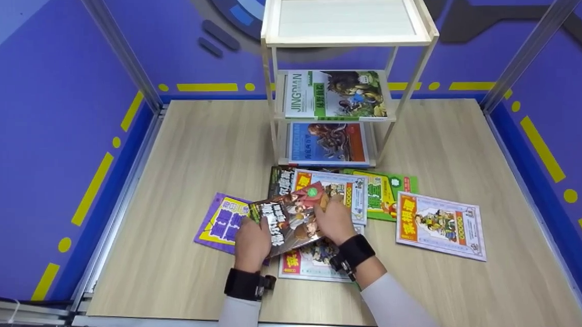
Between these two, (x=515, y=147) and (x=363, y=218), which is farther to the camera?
(x=515, y=147)

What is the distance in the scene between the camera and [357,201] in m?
0.743

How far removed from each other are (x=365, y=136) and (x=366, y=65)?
23.6 cm

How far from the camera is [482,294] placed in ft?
2.040

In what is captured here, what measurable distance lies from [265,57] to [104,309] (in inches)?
26.71

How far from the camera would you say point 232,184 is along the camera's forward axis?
0.807m

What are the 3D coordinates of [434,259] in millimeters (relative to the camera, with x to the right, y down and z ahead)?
(350, 233, 667)

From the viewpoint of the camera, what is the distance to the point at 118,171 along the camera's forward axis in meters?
0.853

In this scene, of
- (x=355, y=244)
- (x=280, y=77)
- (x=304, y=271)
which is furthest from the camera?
(x=280, y=77)

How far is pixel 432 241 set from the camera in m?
0.684

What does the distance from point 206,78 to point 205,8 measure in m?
0.246

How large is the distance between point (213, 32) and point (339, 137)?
19.39 inches

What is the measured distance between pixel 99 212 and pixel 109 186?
0.080 meters

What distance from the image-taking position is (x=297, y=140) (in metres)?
0.847

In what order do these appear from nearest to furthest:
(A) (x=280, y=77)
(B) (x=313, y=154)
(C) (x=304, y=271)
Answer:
(C) (x=304, y=271)
(A) (x=280, y=77)
(B) (x=313, y=154)

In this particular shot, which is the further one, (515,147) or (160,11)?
(515,147)

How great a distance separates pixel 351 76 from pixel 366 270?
1.536 feet

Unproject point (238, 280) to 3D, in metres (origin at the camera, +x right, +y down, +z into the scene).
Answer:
(-0.105, 0.237, 0.555)

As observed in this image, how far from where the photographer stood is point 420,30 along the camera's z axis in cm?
48.4

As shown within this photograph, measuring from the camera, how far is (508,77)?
2.794 ft

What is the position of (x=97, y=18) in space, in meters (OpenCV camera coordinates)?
(-0.534, -0.401, 0.739)

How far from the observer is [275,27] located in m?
0.503
